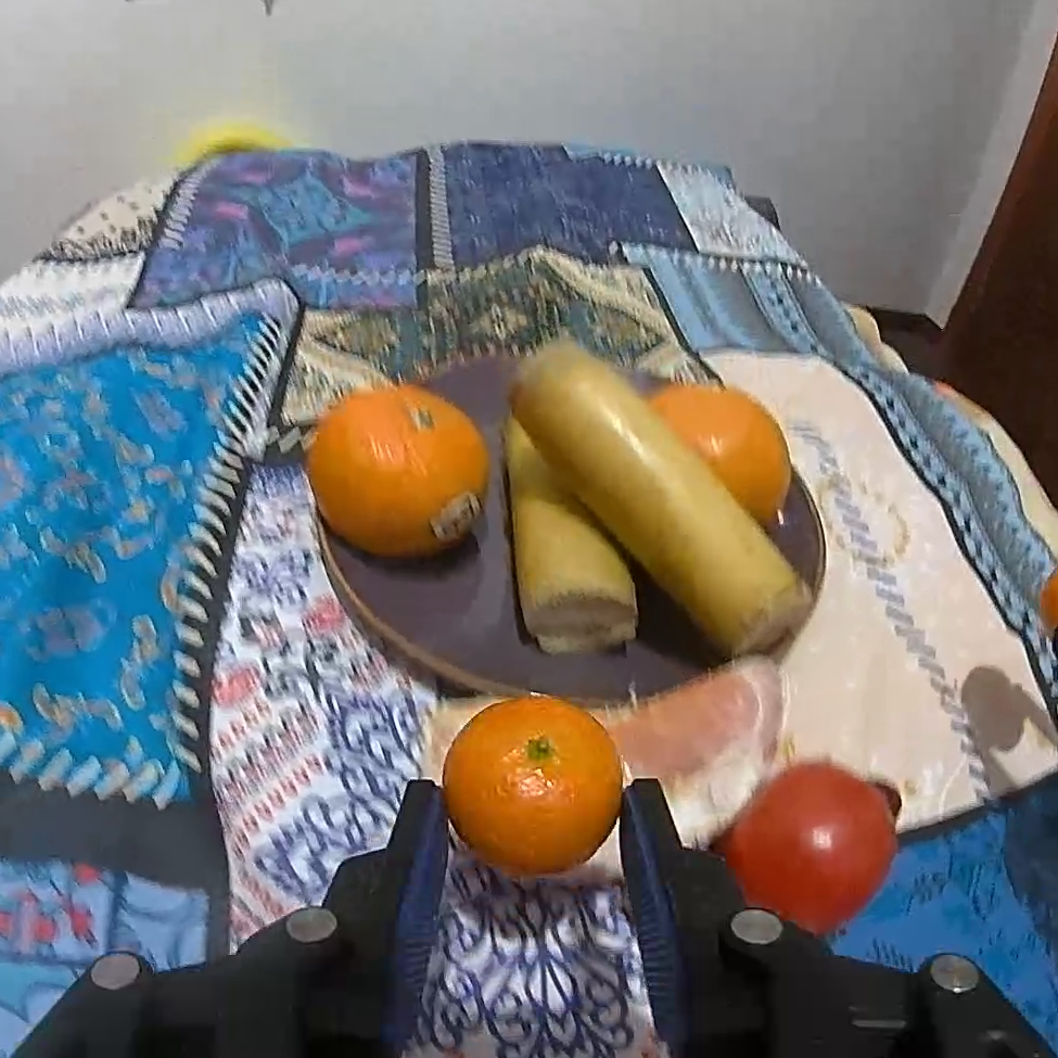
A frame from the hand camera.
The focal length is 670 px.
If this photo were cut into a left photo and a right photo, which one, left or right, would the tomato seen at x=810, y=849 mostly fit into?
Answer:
right
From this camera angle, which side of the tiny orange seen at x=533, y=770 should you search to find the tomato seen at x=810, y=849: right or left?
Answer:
right
